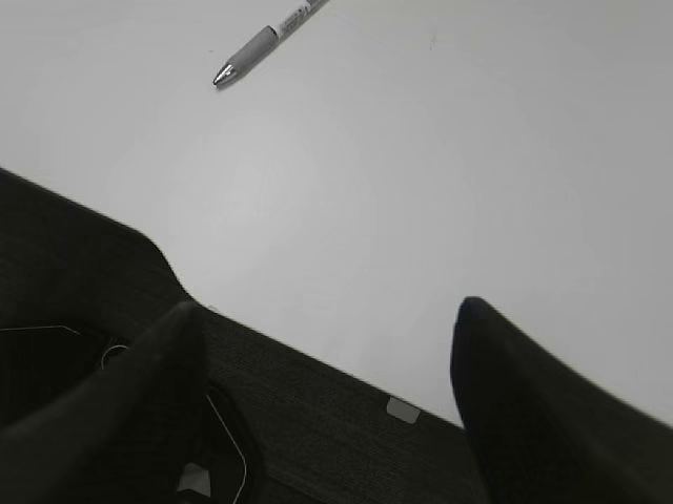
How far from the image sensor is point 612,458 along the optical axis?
2.48 inches

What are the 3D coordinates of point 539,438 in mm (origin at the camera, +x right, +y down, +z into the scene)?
(31, 31, 79)

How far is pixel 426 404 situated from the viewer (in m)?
0.292

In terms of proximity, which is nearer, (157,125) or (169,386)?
(169,386)

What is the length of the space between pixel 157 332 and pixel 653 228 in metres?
0.331

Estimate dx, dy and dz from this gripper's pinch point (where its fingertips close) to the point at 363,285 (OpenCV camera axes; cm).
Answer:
(1.6, 0.6, 18.7)

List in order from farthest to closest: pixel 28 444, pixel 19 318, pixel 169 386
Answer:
pixel 19 318
pixel 169 386
pixel 28 444

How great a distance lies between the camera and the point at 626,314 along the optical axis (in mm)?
315

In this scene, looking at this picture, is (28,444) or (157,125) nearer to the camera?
(28,444)

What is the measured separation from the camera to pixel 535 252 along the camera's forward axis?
321 millimetres

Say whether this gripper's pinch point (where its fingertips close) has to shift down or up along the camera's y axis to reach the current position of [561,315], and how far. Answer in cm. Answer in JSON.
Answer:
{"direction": "down", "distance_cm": 2.4}

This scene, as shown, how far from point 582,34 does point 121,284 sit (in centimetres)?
87.9

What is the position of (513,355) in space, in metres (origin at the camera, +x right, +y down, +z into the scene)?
(0.031, 0.022, 0.092)

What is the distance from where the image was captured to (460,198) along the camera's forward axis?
12.91 inches

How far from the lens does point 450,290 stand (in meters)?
0.311

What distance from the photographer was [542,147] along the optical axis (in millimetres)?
342

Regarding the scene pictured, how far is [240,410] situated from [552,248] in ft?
2.526

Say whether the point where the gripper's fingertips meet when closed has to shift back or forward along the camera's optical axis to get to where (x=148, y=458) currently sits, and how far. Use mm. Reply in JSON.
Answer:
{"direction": "back", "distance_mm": 35}

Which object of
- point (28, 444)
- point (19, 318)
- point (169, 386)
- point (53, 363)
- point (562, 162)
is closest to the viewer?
point (28, 444)

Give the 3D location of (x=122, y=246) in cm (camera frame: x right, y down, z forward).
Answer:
(-41.6, 2.6, 99.9)

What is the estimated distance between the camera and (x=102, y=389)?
83 millimetres

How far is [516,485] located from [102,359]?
2.943 feet

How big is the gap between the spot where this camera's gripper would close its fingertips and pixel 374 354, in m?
0.183

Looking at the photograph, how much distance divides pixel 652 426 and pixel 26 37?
1.293 ft

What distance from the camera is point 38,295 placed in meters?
0.968

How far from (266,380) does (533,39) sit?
2.550ft

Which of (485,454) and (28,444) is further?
(485,454)
